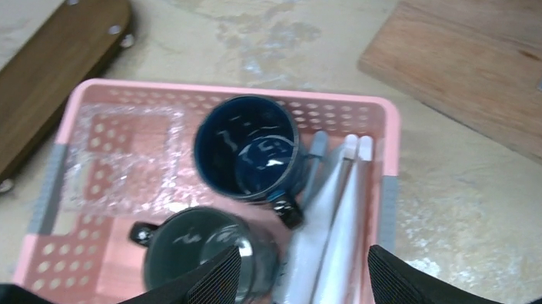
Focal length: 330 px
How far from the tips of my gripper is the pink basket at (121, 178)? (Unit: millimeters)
about 209 millimeters

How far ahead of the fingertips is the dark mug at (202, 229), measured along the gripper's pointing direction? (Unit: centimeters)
about 8 centimeters

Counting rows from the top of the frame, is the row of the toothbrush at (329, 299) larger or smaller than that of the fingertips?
larger

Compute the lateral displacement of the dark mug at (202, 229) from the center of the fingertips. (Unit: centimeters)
8 centimeters left

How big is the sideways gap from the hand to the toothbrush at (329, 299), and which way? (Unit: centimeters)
2 centimeters right

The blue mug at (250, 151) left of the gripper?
yes

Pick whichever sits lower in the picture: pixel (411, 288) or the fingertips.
pixel (411, 288)

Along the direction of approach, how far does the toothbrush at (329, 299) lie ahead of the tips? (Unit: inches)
about 2 inches

